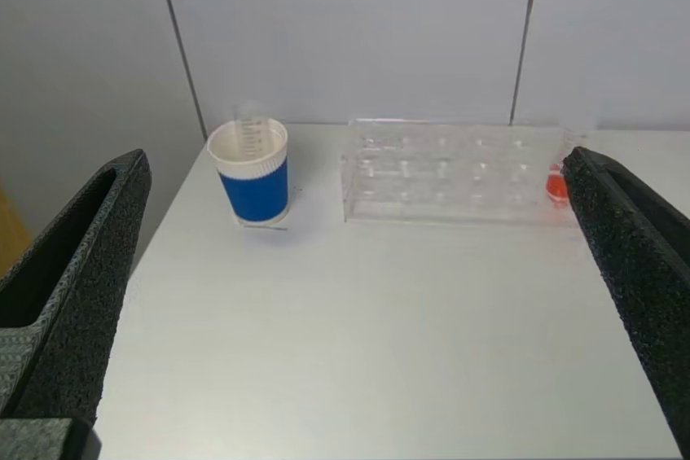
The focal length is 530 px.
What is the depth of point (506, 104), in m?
0.641
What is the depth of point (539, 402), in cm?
38.5
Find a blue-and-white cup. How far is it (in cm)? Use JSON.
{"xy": [254, 177], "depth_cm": 51.3}
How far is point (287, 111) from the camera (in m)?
0.706
